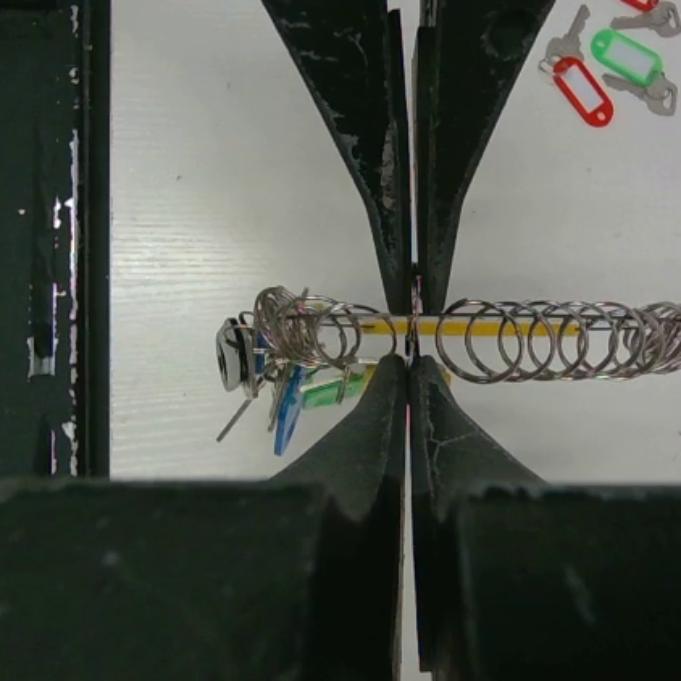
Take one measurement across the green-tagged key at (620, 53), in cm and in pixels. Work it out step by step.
Actual size ≈ 4.9 cm
Edge pixels: (592, 37), (658, 75)
Size in the image = √((658 - 592)² + (75 - 37)²) = 76 px
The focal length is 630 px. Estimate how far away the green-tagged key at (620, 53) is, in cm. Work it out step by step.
Distance = focal length · actual size / size in the image = 630 · 4.9 / 76 = 40.6 cm
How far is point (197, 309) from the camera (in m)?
0.31
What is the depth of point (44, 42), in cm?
31.5
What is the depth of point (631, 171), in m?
0.39
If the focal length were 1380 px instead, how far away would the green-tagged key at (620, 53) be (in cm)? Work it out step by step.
Distance = focal length · actual size / size in the image = 1380 · 4.9 / 76 = 89.0 cm
